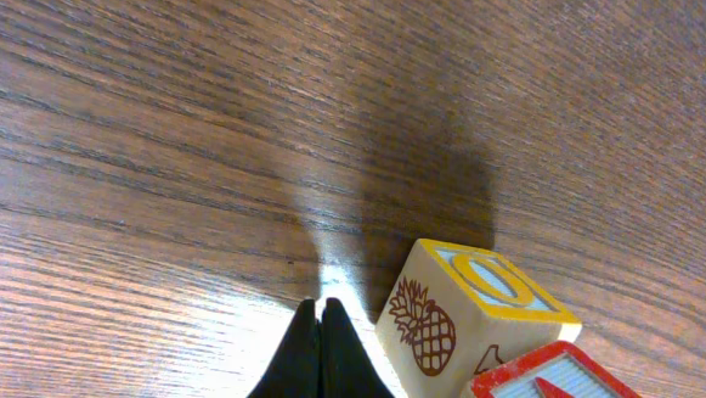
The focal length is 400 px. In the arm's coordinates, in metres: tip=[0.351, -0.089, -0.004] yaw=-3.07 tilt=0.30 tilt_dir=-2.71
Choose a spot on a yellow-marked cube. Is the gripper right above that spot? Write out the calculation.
Yellow-marked cube: at (470, 314)
Where the gripper would land: (313, 301)
Error right in the image ≈ 0.027 m
Error up in the image ≈ 0.011 m (measured in the arm's xy plane; from this camera angle, the point appears below the landing spot)
Image right, in the arm's axes = (cos(yaw), sin(yaw)) = (cos(-3.07), sin(-3.07)) = (-0.997, -0.072)
Image up, in the arm's axes = (-sin(yaw), cos(yaw)) = (0.072, -0.997)
Move = error right × image right + error up × image up = 0.027 × (-0.997, -0.072) + 0.011 × (0.072, -0.997) = (-0.026, -0.013) m
New position = tip + move = (0.351, -0.089) + (-0.026, -0.013) = (0.325, -0.102) m
Length of the move = √((-0.026)² + (-0.013)²) = 0.029 m
Lined up (within 0.02 m)? 0.029 ≥ 0.02, so no
